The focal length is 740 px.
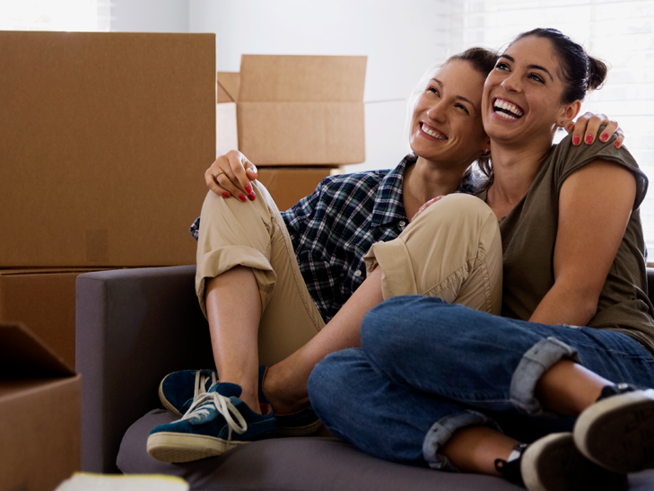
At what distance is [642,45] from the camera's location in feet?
6.84

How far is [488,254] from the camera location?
3.62ft

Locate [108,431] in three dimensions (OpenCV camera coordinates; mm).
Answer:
(-325, 276, 1094)

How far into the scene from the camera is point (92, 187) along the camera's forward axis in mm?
1420

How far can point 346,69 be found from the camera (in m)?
2.06

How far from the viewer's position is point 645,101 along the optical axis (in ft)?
6.91

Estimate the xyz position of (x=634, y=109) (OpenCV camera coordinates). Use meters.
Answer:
(0.86, -0.38, 2.12)

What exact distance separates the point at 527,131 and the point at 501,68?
0.13 metres

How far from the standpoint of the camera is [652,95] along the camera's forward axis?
209 cm

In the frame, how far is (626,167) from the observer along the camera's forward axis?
3.68ft

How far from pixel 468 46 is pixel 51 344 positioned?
5.19 ft

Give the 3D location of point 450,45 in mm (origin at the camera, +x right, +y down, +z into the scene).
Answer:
(396, -642, 2405)

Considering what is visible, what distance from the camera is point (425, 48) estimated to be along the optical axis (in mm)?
2431

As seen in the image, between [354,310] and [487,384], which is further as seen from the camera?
[354,310]

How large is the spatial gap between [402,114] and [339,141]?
1.65ft

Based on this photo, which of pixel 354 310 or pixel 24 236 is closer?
pixel 354 310

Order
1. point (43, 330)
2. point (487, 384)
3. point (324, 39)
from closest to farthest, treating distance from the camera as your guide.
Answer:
point (487, 384)
point (43, 330)
point (324, 39)

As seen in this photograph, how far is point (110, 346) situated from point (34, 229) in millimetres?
437

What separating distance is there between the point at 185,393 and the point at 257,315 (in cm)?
17

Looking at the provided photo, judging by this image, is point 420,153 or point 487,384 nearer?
point 487,384

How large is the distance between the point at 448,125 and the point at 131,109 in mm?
604

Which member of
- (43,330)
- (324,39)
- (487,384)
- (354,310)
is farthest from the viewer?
(324,39)

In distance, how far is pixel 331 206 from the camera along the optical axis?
1.43m
